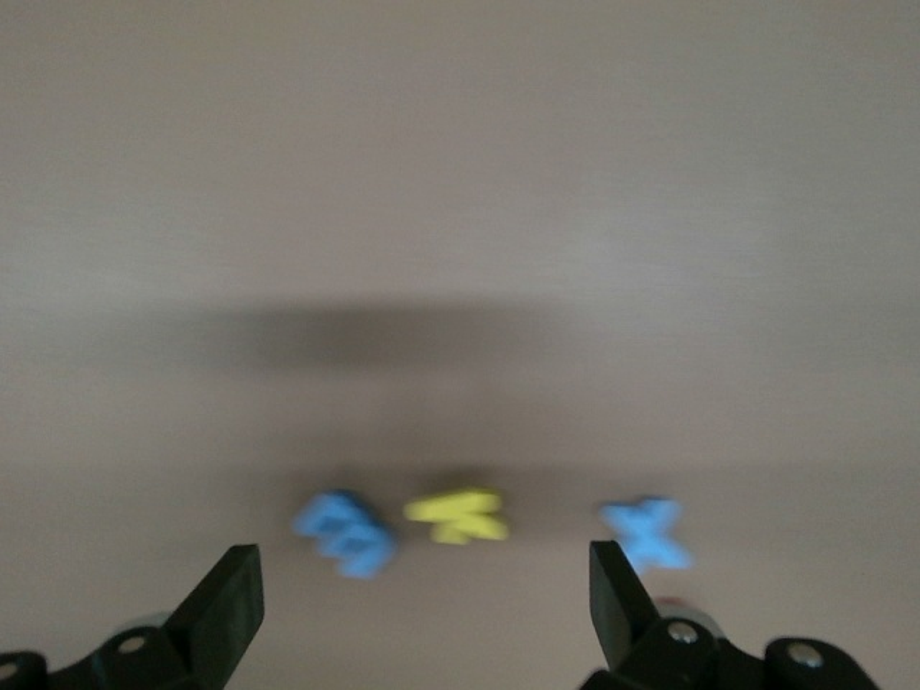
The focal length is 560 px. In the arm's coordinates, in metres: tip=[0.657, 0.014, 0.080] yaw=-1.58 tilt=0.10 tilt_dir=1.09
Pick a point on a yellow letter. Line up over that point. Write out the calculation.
Yellow letter: pixel (456, 518)
Where the gripper would land: (453, 468)
Offset right in the picture ≈ 0.002 m
Offset up in the picture ≈ -0.020 m
Picture right, in the arm's axes = (cos(yaw), sin(yaw)) = (cos(-1.58), sin(-1.58)) = (-0.009, -1.000)
Picture up, in the arm's axes = (-sin(yaw), cos(yaw)) = (1.000, -0.009)
Move = offset right * picture right + offset up * picture up = 0.002 * (-0.009, -1.000) + (-0.020) * (1.000, -0.009) = (-0.020, -0.002) m
New position = tip + move = (0.657, 0.014) + (-0.020, -0.002) = (0.637, 0.012) m
Distance to move = sqrt((-0.020)^2 + (-0.002)^2) = 0.02010 m
Lined up before the move (within 0.02 m)? 0.02010 >= 0.02, so no
